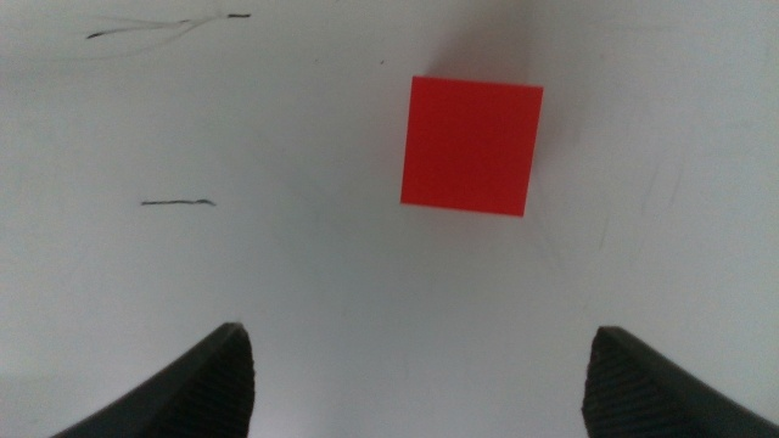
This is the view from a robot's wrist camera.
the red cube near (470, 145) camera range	0.204 m.
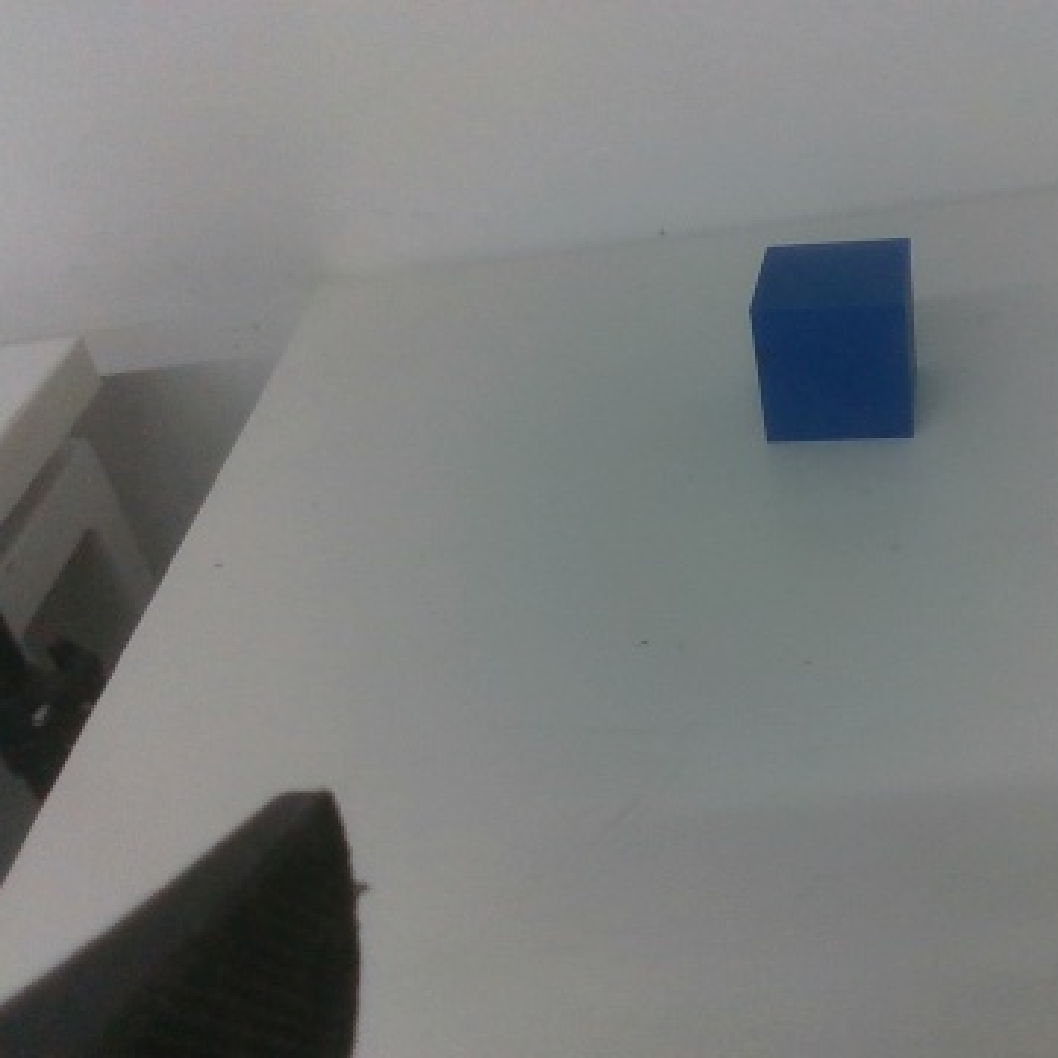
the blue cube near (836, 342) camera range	0.408 m.
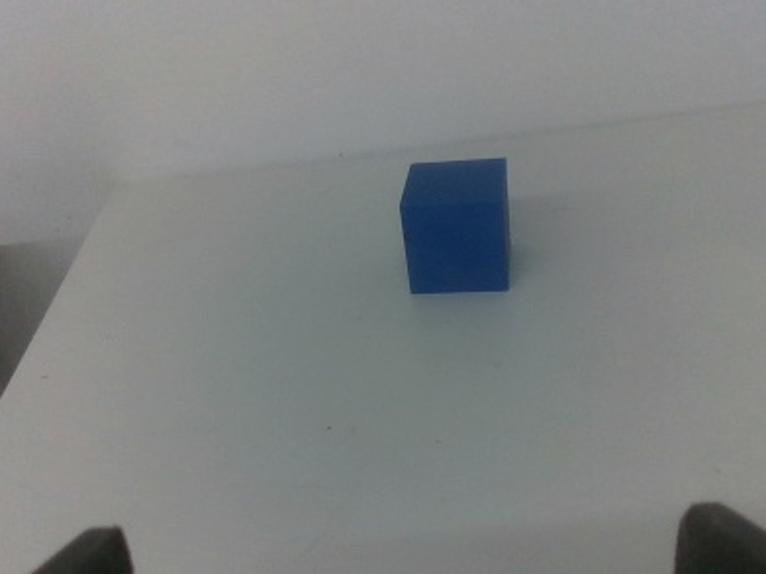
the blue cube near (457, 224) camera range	0.409 m.
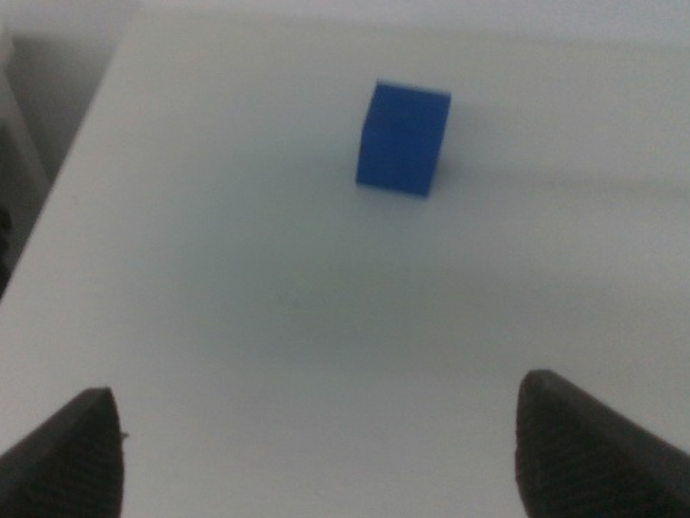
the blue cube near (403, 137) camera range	0.375 m.
